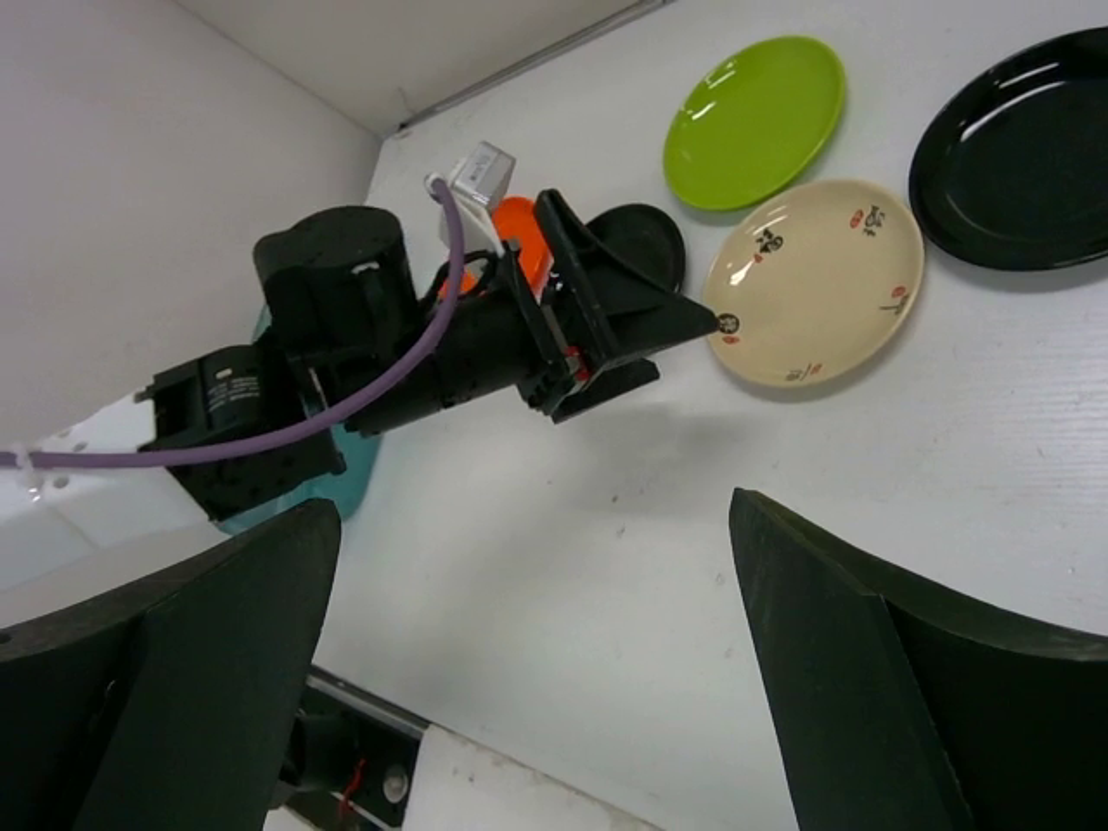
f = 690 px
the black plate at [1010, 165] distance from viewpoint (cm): 40
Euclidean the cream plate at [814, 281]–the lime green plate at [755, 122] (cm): 16
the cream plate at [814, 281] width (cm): 14
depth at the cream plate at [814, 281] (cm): 46
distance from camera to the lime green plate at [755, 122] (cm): 53
